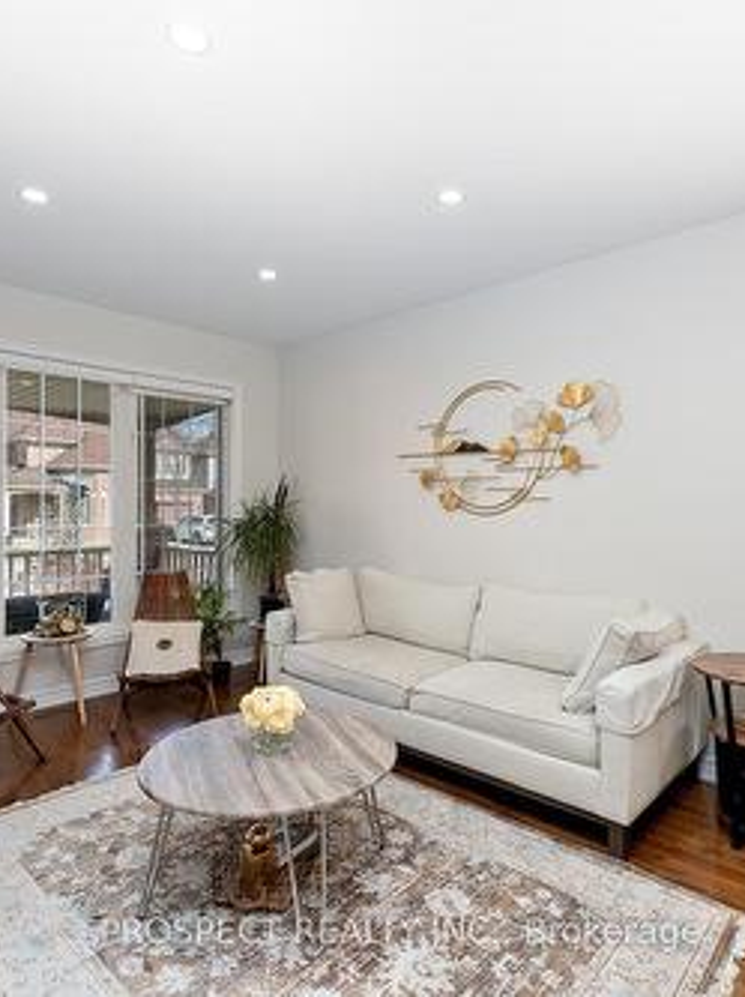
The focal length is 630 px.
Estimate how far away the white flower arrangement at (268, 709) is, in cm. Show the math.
Edge pixels: (238, 712), (305, 712)
True size ≈ 24.0 cm
Size in pixels = 305 - 238 = 67 px
Depth = focal length × true size / size in pixels = 630 × 24.0 / 67 = 225.7 cm
